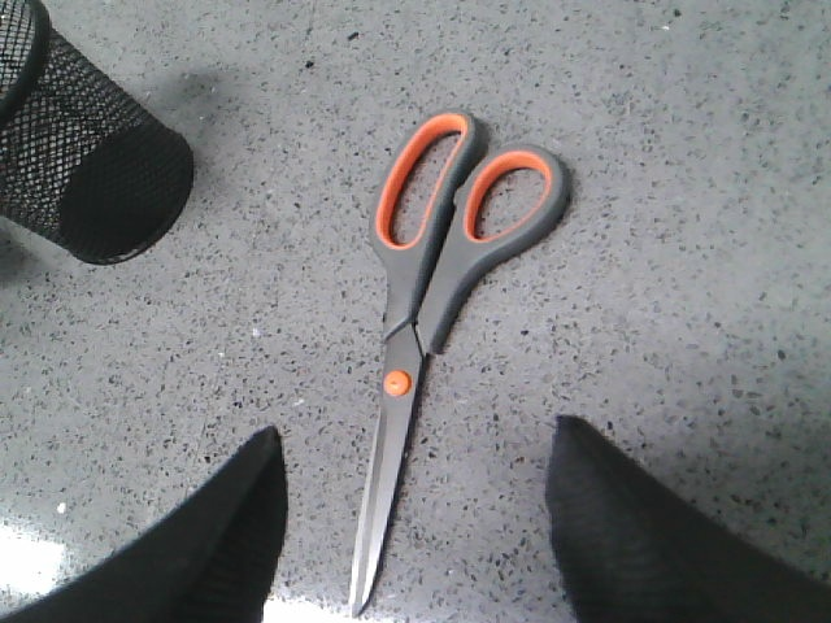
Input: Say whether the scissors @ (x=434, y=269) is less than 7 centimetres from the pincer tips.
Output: no
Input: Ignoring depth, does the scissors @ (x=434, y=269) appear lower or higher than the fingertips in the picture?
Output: higher
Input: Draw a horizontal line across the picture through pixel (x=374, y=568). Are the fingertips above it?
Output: yes
